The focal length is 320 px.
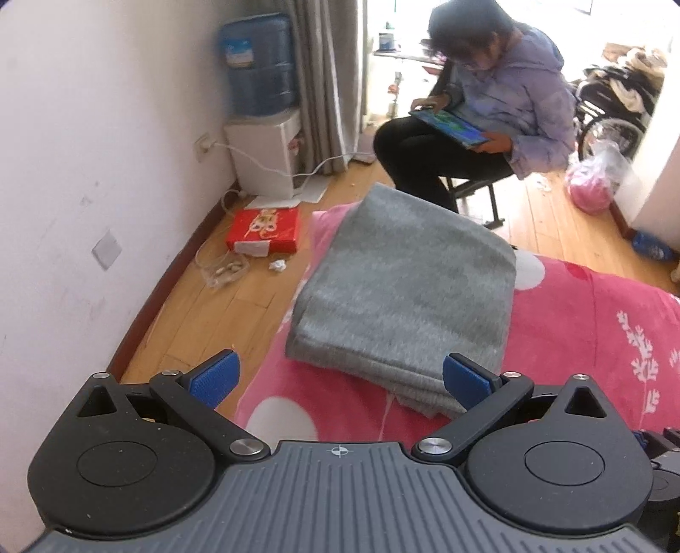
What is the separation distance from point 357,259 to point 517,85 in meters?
0.734

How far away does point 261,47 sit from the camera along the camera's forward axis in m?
0.784

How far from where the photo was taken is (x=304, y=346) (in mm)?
288

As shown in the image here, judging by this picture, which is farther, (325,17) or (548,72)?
(325,17)

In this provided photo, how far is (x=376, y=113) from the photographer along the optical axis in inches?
69.49

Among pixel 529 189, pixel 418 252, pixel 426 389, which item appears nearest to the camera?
pixel 426 389

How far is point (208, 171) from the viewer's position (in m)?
1.042

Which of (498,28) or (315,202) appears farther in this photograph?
(315,202)

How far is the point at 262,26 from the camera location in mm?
732

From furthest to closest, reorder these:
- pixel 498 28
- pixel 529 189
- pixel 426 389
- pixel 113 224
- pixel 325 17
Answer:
pixel 529 189 → pixel 325 17 → pixel 113 224 → pixel 498 28 → pixel 426 389

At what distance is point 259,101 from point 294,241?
1.699 ft

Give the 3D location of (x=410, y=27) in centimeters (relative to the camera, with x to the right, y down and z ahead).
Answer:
(35.5, -130.7, 124.0)

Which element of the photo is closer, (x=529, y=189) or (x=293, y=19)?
(x=293, y=19)

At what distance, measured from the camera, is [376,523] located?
0.129 ft

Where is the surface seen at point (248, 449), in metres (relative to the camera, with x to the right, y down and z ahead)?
(-0.021, 0.038, 0.060)

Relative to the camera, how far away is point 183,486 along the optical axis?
0.146 feet

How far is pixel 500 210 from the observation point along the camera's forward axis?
48.13 inches

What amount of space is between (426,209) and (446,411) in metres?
0.240

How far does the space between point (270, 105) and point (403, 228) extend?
2.902 ft

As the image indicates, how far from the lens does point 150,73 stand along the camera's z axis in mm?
614

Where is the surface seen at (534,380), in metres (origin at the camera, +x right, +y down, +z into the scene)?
(0.234, 0.126, 0.319)

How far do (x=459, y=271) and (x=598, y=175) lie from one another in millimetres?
1462

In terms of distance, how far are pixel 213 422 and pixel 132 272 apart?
0.941 m
